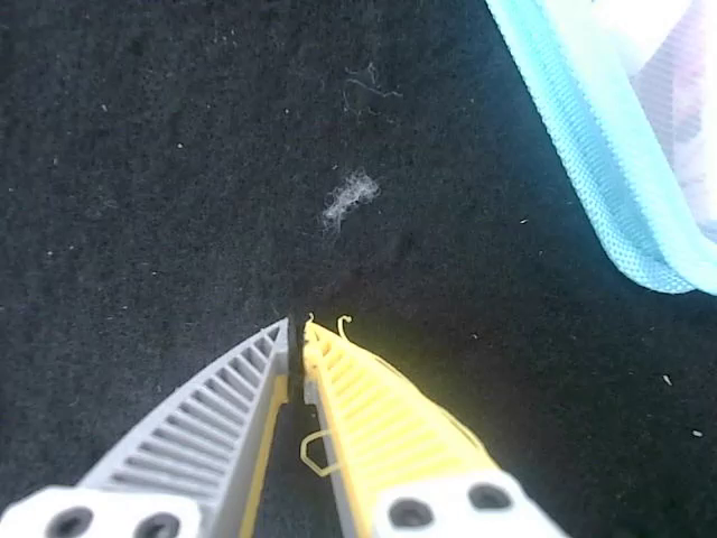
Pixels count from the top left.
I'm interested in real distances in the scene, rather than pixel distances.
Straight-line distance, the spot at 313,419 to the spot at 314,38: 0.112 metres.
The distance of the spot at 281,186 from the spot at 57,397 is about 0.088 metres.
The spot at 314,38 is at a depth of 0.155 metres.
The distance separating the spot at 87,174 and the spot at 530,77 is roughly 0.132 metres.
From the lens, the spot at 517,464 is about 0.142 metres away.
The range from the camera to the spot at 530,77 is 0.146 metres.
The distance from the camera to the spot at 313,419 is 0.143 metres.
